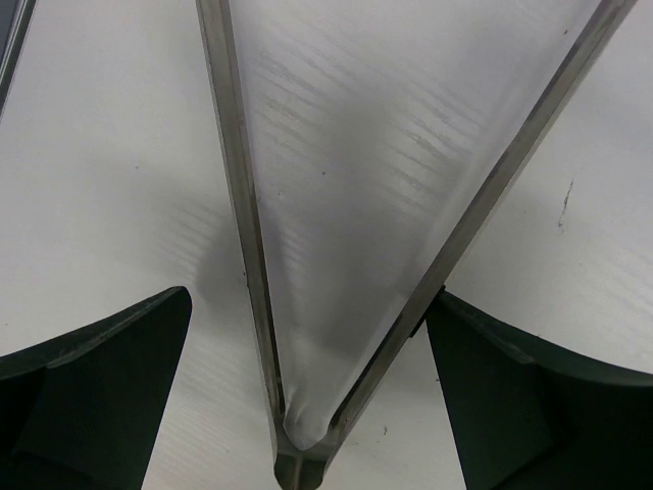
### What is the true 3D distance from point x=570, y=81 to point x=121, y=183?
around 16.0 cm

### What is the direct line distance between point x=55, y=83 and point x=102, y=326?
around 9.7 cm

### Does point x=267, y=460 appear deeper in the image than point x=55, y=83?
yes

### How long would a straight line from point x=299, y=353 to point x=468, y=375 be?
around 7.6 cm

